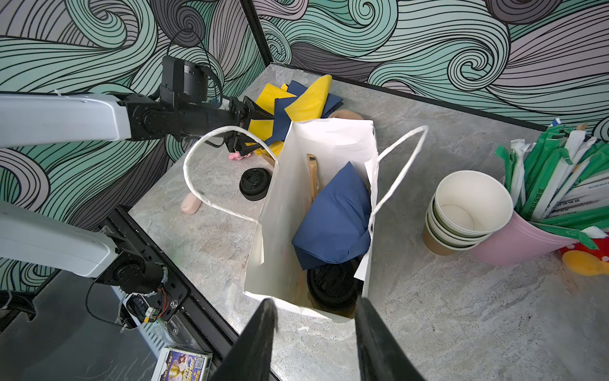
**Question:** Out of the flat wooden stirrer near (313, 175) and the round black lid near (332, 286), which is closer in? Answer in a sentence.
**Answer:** Of the flat wooden stirrer near (313, 175) and the round black lid near (332, 286), nearest the camera position is the round black lid.

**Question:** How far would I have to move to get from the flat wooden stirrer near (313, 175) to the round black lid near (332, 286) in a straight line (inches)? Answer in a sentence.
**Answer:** From the flat wooden stirrer near (313, 175) to the round black lid near (332, 286) it is 6.6 in.

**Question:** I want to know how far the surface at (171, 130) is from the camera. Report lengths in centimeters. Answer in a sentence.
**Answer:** The surface at (171, 130) appears at a camera distance of 38.2 cm.

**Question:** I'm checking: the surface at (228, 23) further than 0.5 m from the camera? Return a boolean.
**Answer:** True

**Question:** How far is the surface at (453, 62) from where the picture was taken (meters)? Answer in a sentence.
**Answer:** Looking through the camera, the surface at (453, 62) is about 0.542 m away.

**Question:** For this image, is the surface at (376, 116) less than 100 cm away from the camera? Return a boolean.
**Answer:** True

